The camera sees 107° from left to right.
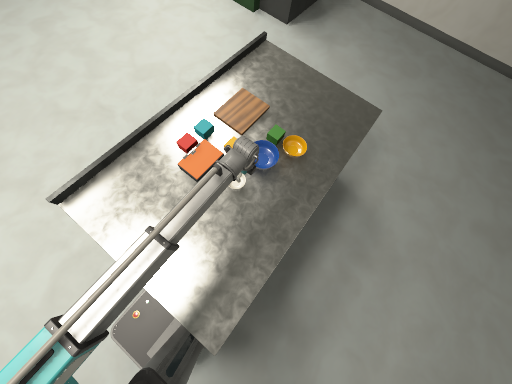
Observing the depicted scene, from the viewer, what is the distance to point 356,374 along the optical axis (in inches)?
60.55

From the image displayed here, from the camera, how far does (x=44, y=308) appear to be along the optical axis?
1515 mm

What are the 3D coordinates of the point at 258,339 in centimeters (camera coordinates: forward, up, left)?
(156.3, -121.4, -2.1)

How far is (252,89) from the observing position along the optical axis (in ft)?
4.428

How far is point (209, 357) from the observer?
1497 millimetres

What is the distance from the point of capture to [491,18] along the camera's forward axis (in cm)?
269.6

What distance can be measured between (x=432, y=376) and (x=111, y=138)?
3733mm

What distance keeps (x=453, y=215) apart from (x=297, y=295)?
6.453 feet

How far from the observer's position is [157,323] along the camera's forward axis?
4.331 ft

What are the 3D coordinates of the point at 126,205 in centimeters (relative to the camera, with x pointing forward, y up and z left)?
(100.5, -7.1, 68.5)

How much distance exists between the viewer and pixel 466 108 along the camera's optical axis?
105.50 inches

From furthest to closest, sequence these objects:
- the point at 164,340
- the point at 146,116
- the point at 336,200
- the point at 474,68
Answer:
the point at 474,68, the point at 146,116, the point at 336,200, the point at 164,340

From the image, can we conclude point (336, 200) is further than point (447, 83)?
No

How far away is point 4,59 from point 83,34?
0.927 metres

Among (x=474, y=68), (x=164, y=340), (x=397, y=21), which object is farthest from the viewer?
(x=397, y=21)

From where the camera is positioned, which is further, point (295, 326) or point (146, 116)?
point (146, 116)

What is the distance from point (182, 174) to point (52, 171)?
5.899ft

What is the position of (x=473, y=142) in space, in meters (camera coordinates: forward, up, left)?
(2.477, 0.646, -2.837)

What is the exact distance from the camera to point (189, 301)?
88.1 centimetres

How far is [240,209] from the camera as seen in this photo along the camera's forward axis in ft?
3.440

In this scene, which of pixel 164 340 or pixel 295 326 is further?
pixel 295 326

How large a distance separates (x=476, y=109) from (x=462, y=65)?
0.896 m

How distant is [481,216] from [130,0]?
548.1 cm
